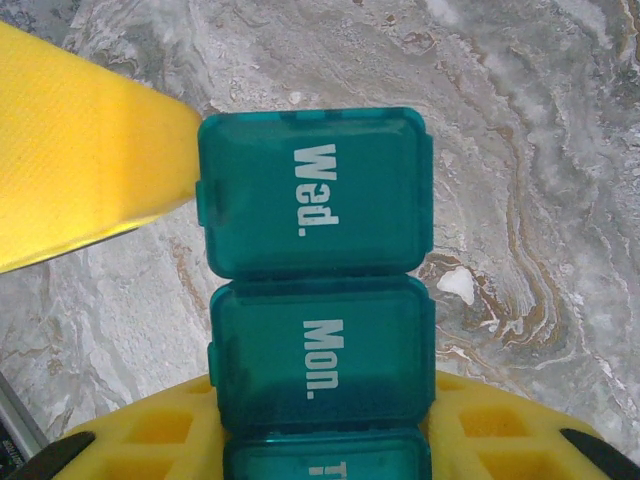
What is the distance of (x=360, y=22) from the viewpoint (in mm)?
279

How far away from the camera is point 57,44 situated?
469mm

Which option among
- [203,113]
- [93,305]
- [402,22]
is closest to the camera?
[402,22]

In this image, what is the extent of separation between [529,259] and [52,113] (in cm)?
21.3

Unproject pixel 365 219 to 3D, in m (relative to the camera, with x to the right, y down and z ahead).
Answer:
(0.007, -0.004, 0.066)

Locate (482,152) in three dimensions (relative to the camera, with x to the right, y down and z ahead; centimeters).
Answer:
(9.4, -5.1, 22.7)

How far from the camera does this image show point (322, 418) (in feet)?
0.23

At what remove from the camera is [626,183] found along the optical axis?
0.633 feet

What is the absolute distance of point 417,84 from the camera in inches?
9.92

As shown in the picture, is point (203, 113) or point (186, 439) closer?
point (186, 439)

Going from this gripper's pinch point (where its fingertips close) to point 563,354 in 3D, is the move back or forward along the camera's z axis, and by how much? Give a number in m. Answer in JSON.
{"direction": "forward", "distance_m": 0.099}

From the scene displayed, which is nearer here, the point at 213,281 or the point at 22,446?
the point at 213,281

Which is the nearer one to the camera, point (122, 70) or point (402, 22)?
point (402, 22)

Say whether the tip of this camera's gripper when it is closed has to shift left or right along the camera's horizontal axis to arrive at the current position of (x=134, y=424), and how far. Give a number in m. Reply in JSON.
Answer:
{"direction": "left", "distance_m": 0.034}

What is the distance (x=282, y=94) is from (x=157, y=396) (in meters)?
0.27

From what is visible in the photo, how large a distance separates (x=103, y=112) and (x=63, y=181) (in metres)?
0.01

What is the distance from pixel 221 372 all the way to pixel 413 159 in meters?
0.05

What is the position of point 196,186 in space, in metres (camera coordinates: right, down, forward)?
(-0.022, -0.009, 0.069)

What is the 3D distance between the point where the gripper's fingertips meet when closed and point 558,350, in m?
0.16

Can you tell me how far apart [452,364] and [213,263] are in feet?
0.60

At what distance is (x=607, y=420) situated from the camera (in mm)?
181

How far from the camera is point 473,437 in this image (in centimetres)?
6.8

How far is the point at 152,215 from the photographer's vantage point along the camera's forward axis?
0.07m

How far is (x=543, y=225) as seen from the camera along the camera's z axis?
0.21 meters

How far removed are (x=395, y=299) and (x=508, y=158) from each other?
187mm

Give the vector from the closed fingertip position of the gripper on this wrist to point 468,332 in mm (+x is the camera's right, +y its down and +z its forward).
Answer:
(80, 15, 120)

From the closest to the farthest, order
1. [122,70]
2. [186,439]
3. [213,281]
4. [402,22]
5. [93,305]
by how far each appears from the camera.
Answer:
[186,439], [402,22], [213,281], [93,305], [122,70]
